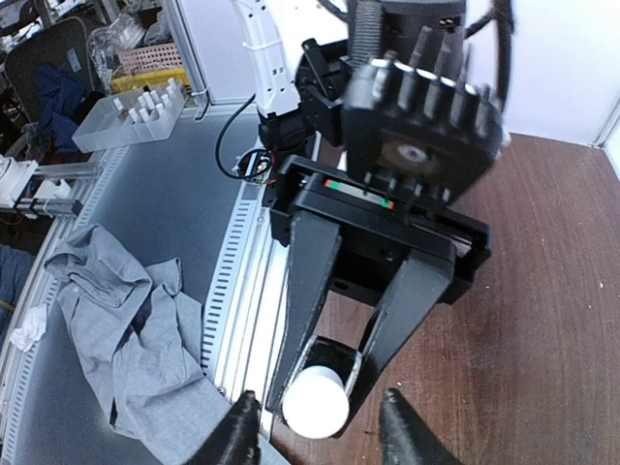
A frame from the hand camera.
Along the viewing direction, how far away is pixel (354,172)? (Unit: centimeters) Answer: 10.4 centimeters
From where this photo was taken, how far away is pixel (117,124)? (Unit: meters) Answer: 0.721 meters
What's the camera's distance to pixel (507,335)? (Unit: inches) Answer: 15.6 inches
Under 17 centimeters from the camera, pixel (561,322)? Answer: no
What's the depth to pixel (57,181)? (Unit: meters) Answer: 0.659 meters
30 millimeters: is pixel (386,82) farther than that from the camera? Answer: yes
